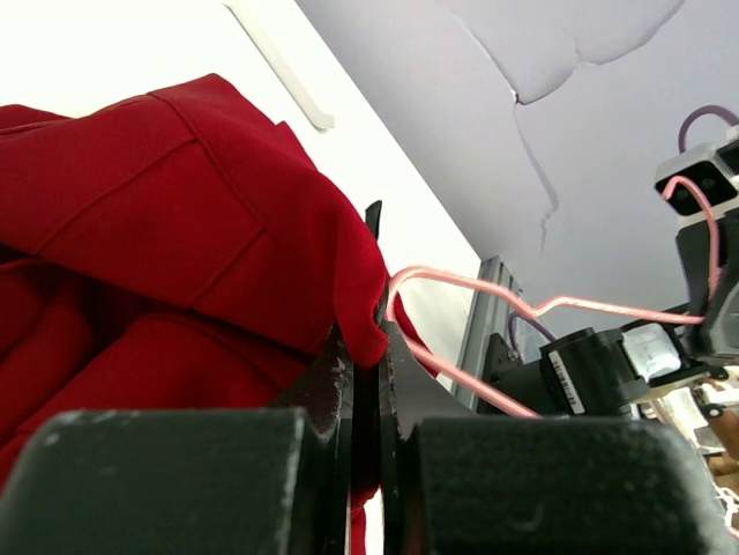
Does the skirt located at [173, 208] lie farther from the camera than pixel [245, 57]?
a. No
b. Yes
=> a.
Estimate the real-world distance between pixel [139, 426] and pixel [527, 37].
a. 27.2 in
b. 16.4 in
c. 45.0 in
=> a.
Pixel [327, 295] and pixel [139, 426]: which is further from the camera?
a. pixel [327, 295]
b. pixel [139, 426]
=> a.
